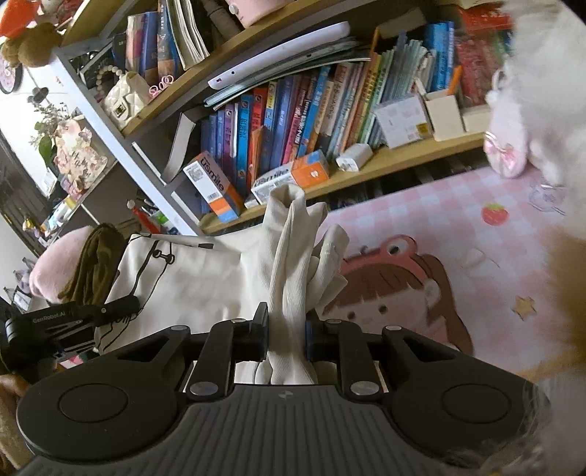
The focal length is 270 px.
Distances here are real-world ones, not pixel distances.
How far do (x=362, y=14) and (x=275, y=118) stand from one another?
25.4 centimetres

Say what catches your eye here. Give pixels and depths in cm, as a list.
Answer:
- olive cloth [84, 264]: 52.8 cm
- mat [440, 227]: 30.3 cm

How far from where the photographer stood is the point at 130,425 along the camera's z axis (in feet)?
0.13

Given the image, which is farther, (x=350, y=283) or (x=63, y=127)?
(x=63, y=127)

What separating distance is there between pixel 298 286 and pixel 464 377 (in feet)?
0.28

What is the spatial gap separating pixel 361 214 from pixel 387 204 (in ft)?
0.14

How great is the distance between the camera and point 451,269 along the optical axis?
0.25 metres

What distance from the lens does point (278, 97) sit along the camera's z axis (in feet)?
1.40

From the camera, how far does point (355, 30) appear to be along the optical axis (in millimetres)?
345

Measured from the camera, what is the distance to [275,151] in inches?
19.67

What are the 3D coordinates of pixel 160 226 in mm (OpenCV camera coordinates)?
(-325, -47, 669)

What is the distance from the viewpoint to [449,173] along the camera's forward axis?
0.37m

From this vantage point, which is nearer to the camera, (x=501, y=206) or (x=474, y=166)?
(x=501, y=206)

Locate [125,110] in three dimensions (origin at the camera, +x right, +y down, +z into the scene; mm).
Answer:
(-302, -253, 412)

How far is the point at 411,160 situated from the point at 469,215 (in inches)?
5.31

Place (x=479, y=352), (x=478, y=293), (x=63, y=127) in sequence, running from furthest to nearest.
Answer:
(x=63, y=127) > (x=478, y=293) > (x=479, y=352)

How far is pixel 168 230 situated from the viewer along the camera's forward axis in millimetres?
673

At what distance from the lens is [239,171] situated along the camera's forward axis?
542 millimetres
